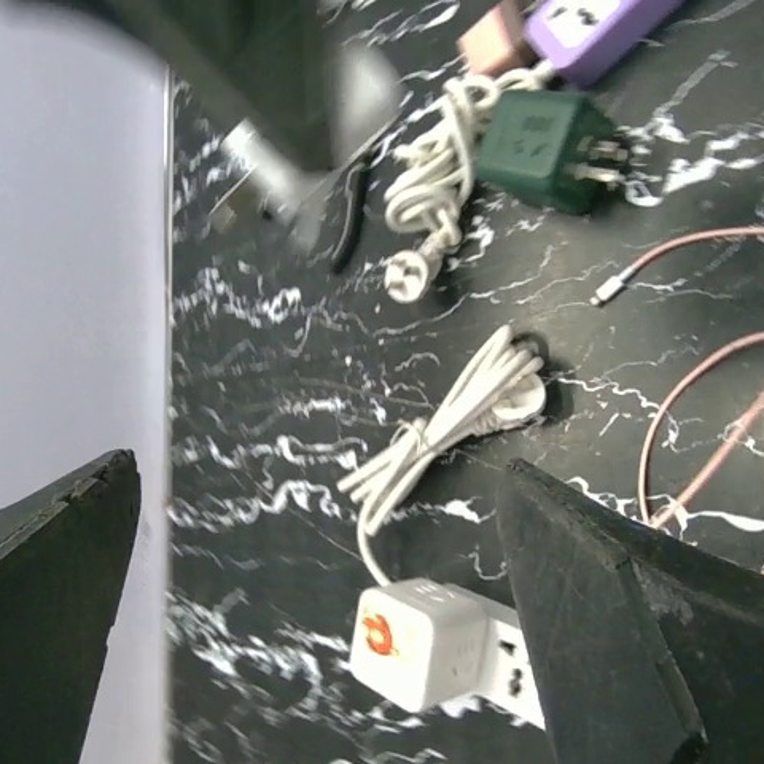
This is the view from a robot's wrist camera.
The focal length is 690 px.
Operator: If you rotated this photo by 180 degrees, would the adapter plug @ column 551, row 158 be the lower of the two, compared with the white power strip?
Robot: yes
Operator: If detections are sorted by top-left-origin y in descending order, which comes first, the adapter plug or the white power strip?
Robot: the white power strip
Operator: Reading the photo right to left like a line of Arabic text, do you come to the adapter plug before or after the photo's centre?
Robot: before
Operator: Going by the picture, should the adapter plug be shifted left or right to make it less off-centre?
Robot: left
